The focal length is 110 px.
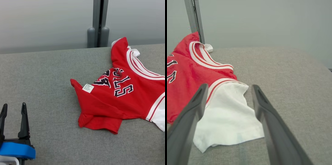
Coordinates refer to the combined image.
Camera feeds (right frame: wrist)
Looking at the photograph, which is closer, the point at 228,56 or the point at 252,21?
the point at 228,56

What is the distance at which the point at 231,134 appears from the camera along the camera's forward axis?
16.5 cm

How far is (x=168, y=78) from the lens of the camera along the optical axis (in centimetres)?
20.4

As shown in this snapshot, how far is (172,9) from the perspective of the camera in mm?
472

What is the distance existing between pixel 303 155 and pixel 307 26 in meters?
0.752

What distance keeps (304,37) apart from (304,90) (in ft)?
1.838

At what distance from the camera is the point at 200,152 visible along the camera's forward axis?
14.5cm

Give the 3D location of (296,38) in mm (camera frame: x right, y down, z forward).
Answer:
(271, -258, 699)

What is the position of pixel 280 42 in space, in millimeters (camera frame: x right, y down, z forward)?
(181, -241, 698)

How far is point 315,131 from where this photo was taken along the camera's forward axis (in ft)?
0.644

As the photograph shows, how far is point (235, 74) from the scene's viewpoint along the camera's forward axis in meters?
0.265

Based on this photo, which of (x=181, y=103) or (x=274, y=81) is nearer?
(x=181, y=103)

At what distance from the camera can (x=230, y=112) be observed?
0.600 feet

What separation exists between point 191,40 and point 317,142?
367 mm

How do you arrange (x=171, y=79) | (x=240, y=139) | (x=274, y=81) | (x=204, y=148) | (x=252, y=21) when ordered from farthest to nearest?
(x=252, y=21)
(x=274, y=81)
(x=171, y=79)
(x=240, y=139)
(x=204, y=148)

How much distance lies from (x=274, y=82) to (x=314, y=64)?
16.9 centimetres

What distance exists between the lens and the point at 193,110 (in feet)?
0.235
